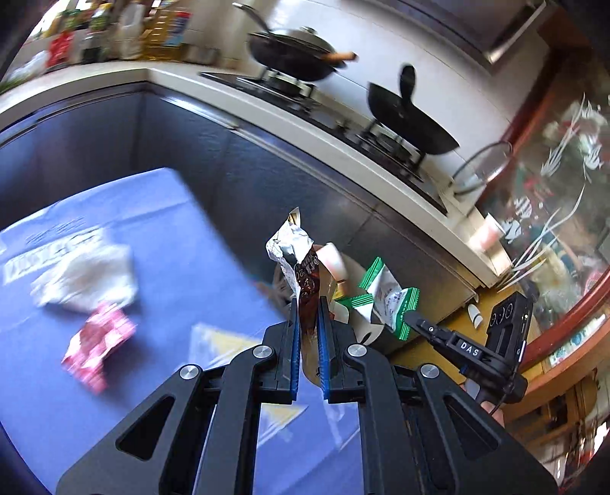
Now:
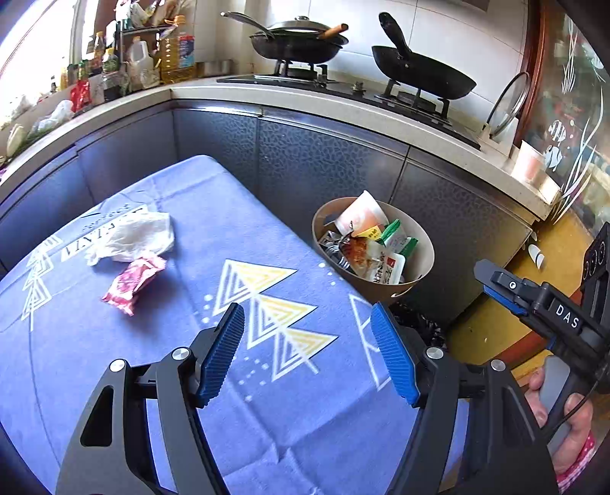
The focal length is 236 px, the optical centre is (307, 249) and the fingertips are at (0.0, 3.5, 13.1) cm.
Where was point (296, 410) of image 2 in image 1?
[275, 470]
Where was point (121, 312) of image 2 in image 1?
[86, 383]
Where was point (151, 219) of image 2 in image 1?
[109, 257]
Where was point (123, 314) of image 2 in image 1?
[89, 386]
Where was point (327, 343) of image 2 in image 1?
[298, 413]
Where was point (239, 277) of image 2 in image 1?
[213, 345]
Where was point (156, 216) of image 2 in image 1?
[115, 252]
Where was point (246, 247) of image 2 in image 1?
[217, 309]
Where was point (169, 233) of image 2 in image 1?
[131, 279]
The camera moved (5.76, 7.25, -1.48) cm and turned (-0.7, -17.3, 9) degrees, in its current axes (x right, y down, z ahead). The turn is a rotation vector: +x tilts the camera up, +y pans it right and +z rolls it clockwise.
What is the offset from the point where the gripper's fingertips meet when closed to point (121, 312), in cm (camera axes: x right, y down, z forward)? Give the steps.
Match in image 1: (86, 383)
Lens distortion: too large to triangulate
Depth by eye ≈ 18.4 cm
Right of the camera ≈ -19.7 cm
Down from the camera ≈ 6.7 cm
Offset = (right, down, depth) − fingertips = (-19.7, 6.7, 18.4) − (0.0, 3.5, 13.1) = (-19.7, 3.2, 5.3) cm
If I closed now, would that point be between the fingertips? no
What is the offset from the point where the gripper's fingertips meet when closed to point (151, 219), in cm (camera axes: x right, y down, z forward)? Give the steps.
Match in image 1: (109, 257)
Lens distortion: too large to triangulate
Depth by eye ≈ 25.2 cm
Right of the camera ≈ -20.1 cm
Down from the camera ≈ -3.9 cm
Offset = (right, down, depth) − fingertips = (-20.1, -3.9, 25.2) − (0.0, 3.5, 13.1) = (-20.1, -7.4, 12.1) cm
If I closed now, would that point be between the fingertips? no
